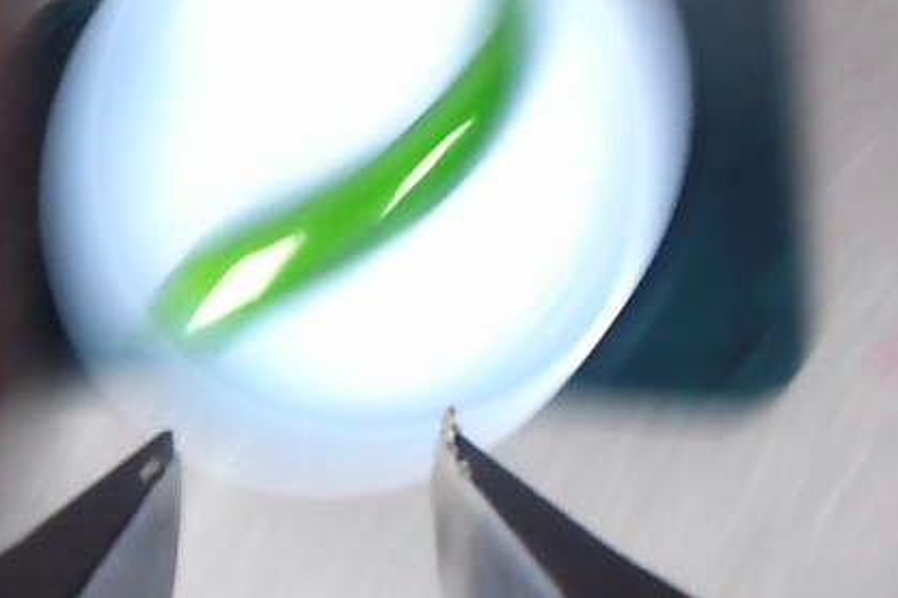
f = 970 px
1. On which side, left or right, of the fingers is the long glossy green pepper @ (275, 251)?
left
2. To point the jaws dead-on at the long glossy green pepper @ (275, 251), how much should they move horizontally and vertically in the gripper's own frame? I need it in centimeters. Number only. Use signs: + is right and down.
-1.1, 2.9
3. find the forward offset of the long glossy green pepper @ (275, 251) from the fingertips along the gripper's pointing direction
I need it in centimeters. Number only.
17.1
